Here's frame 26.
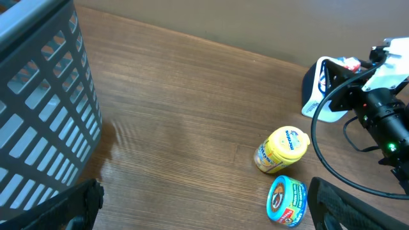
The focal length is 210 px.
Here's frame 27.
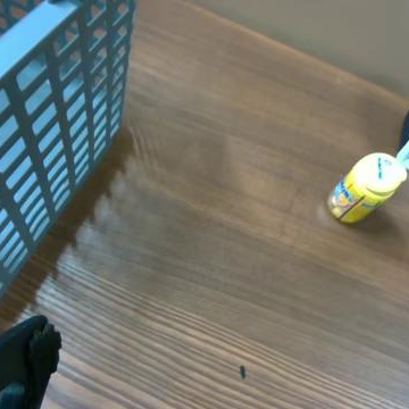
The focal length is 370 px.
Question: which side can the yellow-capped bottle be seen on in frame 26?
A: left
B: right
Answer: B

